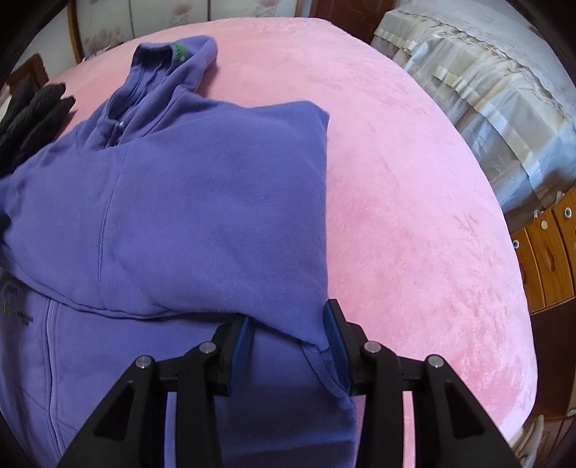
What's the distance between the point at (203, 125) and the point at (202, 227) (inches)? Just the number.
4
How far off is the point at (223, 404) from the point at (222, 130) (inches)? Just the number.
7
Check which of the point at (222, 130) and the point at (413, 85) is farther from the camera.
point at (413, 85)
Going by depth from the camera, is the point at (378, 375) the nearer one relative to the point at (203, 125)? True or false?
true
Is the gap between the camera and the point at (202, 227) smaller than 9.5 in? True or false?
true
